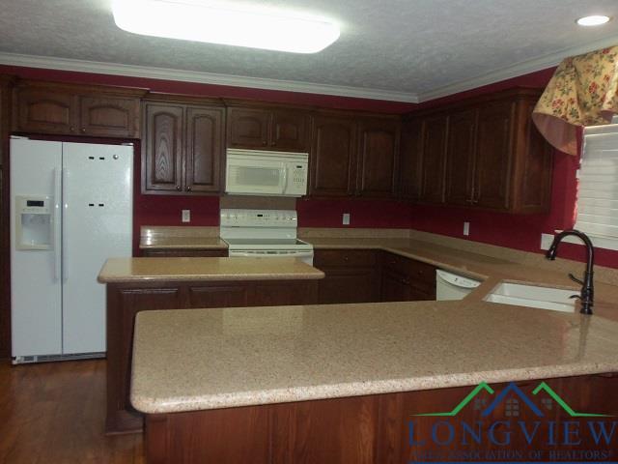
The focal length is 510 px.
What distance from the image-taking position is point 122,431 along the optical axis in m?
2.87

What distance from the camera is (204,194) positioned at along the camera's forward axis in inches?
178

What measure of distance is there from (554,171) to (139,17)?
9.48 ft

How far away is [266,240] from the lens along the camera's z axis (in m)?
4.88

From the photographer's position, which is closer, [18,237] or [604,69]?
[604,69]

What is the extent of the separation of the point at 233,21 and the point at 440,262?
89.1 inches

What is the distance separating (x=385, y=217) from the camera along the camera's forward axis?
545cm

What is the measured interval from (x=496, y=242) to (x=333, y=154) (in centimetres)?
168

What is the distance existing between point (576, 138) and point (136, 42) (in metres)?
3.10

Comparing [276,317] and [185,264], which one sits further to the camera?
[185,264]

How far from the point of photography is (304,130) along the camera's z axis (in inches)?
185

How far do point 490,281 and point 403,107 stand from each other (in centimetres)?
278

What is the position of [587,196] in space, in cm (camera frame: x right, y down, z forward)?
(185, -23, 336)

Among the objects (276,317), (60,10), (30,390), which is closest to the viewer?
(276,317)

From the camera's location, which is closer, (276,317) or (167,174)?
(276,317)

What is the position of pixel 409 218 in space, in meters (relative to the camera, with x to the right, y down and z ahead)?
(1.10, -0.14, 5.54)

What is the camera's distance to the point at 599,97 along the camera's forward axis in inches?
119

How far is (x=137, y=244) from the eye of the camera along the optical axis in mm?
4430

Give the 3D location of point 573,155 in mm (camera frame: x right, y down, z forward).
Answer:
(1777, -517, 3406)

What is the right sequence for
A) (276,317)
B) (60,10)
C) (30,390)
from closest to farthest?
(276,317) < (60,10) < (30,390)

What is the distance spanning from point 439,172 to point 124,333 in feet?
9.50

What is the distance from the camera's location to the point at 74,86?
3984 millimetres

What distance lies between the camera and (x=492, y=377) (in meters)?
1.36
